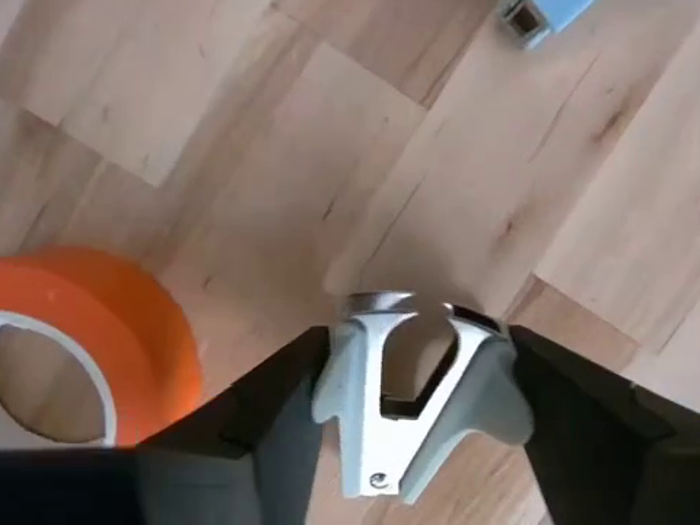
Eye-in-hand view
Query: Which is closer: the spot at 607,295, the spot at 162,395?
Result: the spot at 162,395
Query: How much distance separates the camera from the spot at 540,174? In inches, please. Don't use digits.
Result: five inches
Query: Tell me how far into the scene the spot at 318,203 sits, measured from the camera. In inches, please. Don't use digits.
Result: five inches
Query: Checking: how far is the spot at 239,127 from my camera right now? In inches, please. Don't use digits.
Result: five inches
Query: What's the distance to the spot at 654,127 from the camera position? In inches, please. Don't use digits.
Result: five inches
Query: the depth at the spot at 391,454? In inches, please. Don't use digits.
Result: four inches
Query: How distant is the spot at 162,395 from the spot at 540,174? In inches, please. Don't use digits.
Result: four inches
